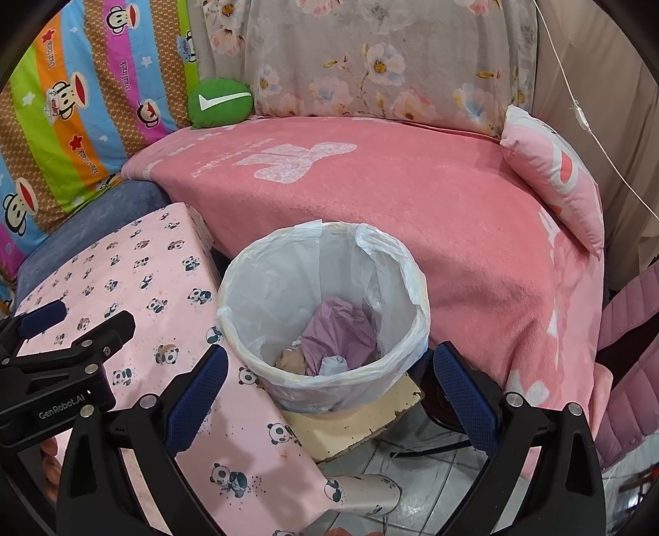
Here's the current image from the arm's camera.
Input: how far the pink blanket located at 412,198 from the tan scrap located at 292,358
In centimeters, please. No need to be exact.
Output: 34cm
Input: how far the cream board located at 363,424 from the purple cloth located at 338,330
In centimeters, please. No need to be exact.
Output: 18cm
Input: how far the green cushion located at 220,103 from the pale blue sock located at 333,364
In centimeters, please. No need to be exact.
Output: 127cm
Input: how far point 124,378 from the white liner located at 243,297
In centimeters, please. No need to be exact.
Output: 20cm
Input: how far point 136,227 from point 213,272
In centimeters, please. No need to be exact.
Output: 29cm
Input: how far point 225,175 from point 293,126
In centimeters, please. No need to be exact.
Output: 45cm
